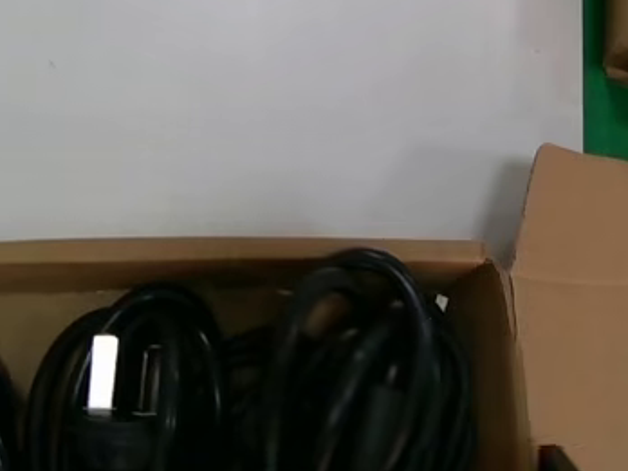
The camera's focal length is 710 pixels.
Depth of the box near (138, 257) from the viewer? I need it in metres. 0.204
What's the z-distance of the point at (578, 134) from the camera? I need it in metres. 0.297
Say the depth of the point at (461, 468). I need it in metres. 0.220
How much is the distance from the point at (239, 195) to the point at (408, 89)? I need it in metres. 0.082
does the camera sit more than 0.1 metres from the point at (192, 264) yes
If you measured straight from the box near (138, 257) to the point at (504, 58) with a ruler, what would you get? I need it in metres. 0.179
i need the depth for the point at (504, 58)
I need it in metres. 0.295
